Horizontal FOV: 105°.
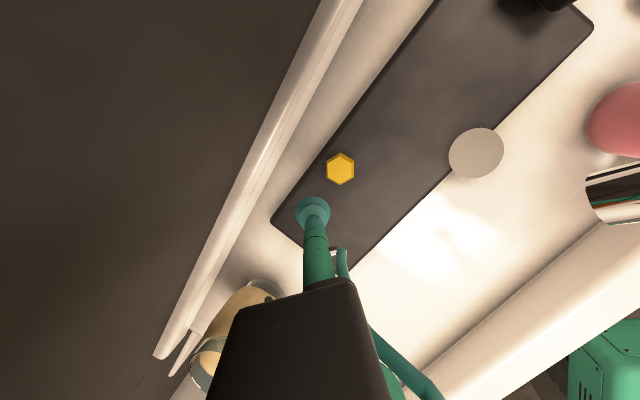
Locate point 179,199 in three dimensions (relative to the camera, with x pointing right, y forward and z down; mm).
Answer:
(-104, 184, 0)

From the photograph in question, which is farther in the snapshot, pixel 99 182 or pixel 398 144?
pixel 398 144

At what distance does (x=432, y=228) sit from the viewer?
31.1 centimetres

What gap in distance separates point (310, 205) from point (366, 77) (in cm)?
16.2

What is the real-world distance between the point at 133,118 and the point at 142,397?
69.2 cm

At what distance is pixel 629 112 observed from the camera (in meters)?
0.208

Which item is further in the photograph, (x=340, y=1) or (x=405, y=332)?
(x=405, y=332)

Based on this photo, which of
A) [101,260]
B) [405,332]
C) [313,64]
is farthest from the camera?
[405,332]

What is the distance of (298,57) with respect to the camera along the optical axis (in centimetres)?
22.4

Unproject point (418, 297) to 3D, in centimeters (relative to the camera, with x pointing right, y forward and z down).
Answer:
(13.7, 34.4, 13.5)

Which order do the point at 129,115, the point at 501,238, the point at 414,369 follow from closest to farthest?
1. the point at 414,369
2. the point at 129,115
3. the point at 501,238

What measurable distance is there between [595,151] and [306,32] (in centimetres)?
31.4

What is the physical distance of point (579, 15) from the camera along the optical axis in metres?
0.214

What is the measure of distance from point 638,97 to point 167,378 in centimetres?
107.7

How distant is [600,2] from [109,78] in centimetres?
37.7

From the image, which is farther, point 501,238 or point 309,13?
point 501,238

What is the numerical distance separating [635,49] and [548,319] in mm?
271

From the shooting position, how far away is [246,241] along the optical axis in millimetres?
366

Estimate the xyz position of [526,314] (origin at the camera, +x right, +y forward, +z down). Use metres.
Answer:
(0.237, 0.285, 0.131)

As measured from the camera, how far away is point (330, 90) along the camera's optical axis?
0.929 feet

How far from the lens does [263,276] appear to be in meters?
0.380

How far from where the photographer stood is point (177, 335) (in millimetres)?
376

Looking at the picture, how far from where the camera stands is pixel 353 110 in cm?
27.1
